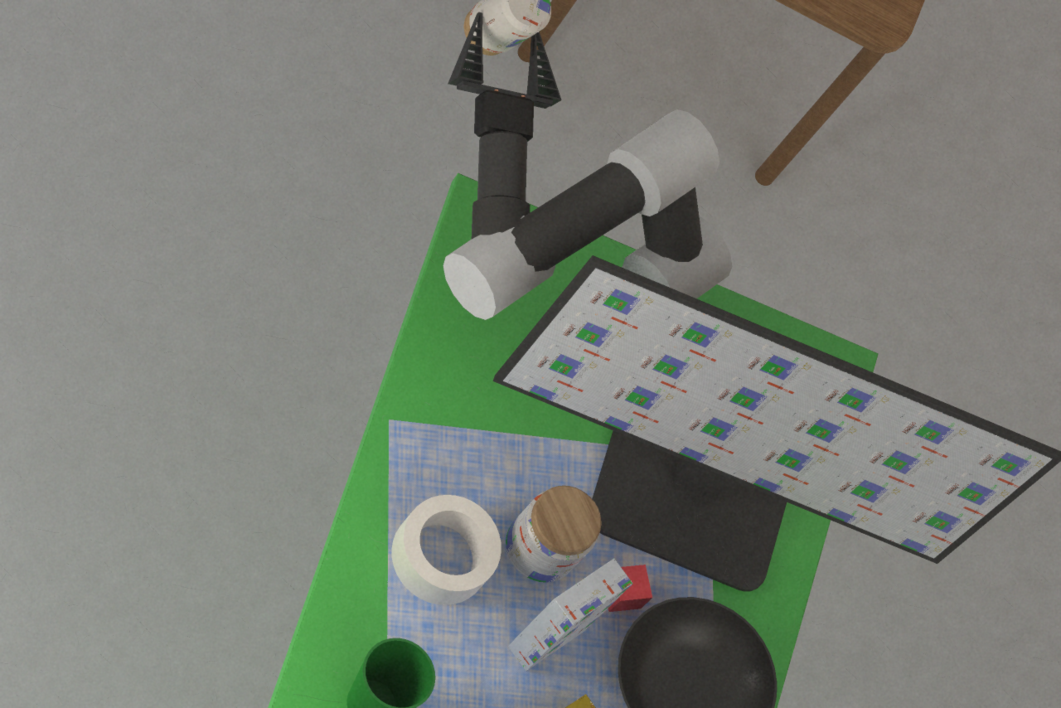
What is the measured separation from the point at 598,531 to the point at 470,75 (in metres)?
0.525

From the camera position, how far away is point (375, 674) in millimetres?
4524

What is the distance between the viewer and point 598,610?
14.829ft

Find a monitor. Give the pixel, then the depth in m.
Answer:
(755, 432), 4.551 m

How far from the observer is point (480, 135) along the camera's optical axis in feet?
15.041

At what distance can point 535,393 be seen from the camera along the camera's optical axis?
4.616m

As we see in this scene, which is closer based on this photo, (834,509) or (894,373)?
(834,509)

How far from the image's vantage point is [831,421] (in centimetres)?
448.0

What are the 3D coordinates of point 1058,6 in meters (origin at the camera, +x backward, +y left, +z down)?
(-6.131, -0.782, -0.516)

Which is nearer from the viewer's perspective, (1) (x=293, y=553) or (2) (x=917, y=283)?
(1) (x=293, y=553)

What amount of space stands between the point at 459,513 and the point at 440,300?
28.0cm

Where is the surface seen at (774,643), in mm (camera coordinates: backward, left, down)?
(-4714, -278, 330)

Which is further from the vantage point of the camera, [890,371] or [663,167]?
[890,371]

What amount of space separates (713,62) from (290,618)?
108.6 centimetres

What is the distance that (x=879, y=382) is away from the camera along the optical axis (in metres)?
4.375

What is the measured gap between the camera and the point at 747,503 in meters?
4.758

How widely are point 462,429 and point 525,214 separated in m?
0.288

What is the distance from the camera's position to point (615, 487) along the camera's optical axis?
4.713 m
